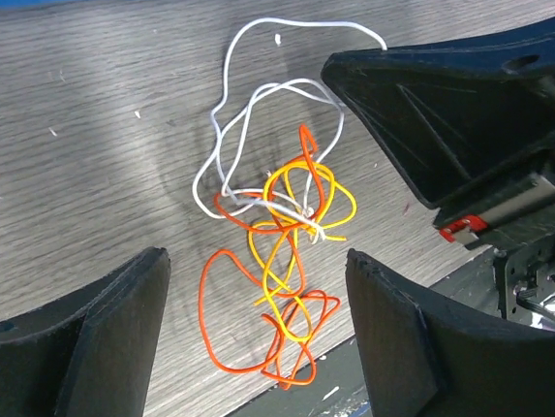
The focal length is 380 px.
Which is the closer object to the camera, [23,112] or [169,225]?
[23,112]

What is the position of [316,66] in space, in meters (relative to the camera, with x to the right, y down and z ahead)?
(0.021, -0.076, 0.206)

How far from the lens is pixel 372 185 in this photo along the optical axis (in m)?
0.241

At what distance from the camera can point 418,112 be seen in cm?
15.4

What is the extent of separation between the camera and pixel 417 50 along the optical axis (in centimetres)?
15.3

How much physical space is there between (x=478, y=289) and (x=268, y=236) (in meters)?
0.212

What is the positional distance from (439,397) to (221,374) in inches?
6.27

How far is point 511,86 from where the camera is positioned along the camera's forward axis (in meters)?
0.125

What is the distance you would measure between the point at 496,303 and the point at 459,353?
1.046 ft

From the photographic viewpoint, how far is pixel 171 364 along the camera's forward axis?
0.193 meters

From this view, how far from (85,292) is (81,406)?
30 millimetres

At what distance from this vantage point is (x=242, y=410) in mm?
221

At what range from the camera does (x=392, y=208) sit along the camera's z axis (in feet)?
0.831

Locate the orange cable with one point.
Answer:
(211, 300)

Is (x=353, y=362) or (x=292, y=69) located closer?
(x=292, y=69)

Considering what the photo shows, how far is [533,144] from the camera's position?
0.414 ft

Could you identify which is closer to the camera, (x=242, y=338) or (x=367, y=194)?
(x=242, y=338)

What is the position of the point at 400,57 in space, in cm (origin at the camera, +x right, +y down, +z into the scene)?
(4.9, -5.9, 15.2)

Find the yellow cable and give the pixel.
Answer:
[331,186]
